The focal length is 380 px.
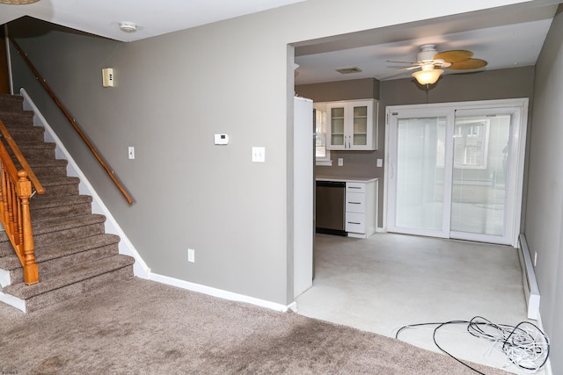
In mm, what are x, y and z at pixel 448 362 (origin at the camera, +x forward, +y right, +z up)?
(2295, 1012, -1063)

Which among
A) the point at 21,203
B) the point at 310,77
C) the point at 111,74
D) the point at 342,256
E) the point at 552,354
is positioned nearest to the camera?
the point at 552,354

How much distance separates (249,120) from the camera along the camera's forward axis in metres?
2.97

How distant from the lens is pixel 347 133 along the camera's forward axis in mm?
5781

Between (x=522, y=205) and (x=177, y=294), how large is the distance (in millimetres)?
4415

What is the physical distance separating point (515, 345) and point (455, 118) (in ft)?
11.8

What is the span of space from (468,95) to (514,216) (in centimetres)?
173

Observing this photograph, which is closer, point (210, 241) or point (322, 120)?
point (210, 241)

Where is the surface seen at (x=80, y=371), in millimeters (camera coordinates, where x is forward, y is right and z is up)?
(2211, -1176, -1075)

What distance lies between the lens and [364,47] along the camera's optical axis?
3.87m

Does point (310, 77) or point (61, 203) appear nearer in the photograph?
point (61, 203)

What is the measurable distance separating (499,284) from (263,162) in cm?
261

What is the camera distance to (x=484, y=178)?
17.2 ft

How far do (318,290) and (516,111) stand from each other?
361cm

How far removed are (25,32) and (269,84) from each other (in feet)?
12.4

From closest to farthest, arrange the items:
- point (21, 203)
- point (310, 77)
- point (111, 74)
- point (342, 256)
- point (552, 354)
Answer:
point (552, 354), point (21, 203), point (111, 74), point (342, 256), point (310, 77)

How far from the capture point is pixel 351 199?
548 centimetres

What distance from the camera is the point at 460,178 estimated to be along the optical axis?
5379mm

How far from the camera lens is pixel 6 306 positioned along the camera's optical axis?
3102 mm

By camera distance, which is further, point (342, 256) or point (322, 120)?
point (322, 120)

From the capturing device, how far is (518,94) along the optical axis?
15.8 ft

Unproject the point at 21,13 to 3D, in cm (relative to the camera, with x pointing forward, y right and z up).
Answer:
(285, -196, 131)

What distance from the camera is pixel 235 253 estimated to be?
10.5 feet
